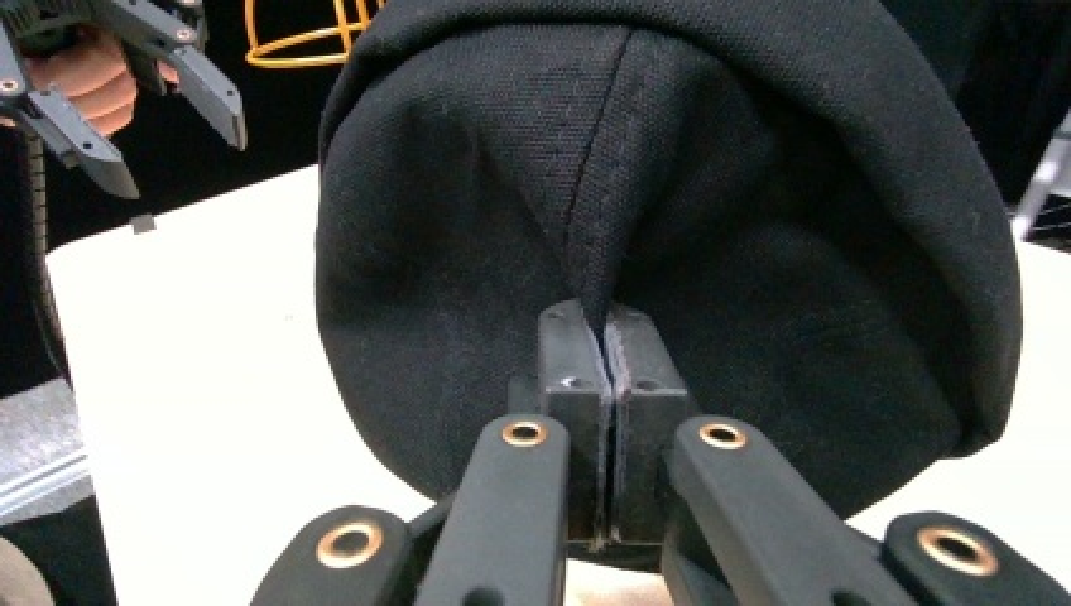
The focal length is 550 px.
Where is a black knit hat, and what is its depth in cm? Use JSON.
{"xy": [698, 160], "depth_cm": 9.6}
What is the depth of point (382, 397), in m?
0.147
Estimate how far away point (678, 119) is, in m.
0.089
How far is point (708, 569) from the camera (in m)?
0.069
